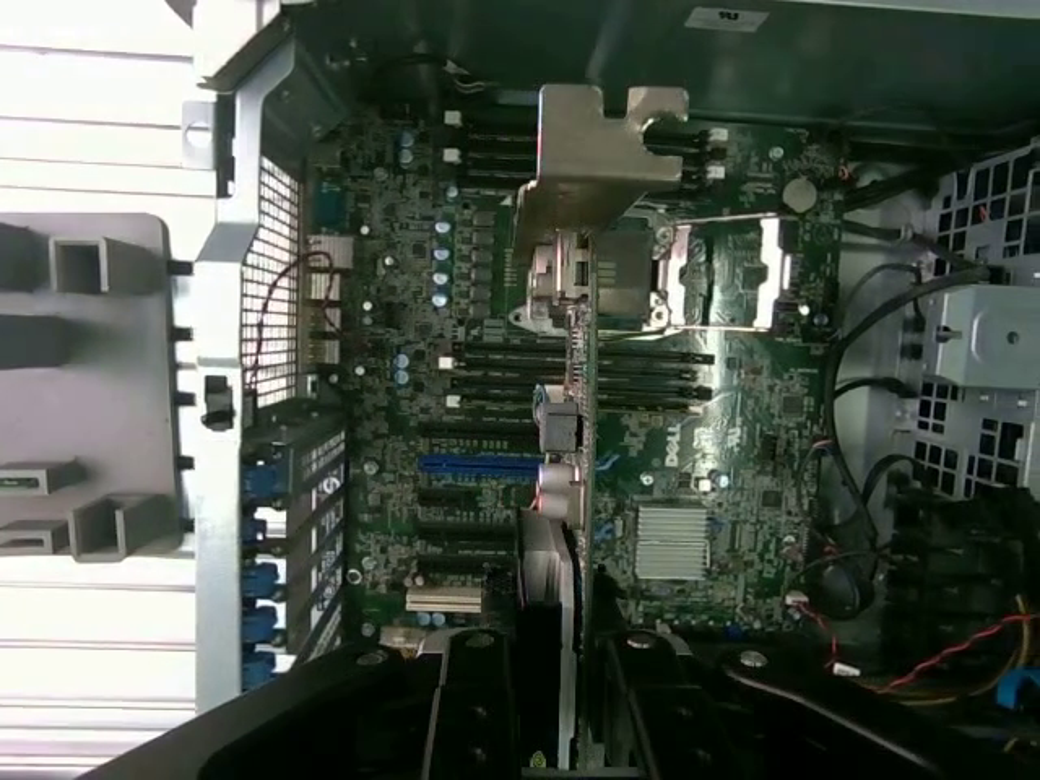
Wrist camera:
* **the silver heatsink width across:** 4 cm
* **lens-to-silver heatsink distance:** 39 cm
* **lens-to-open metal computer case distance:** 38 cm
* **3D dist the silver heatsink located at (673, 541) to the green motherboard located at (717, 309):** 14 cm
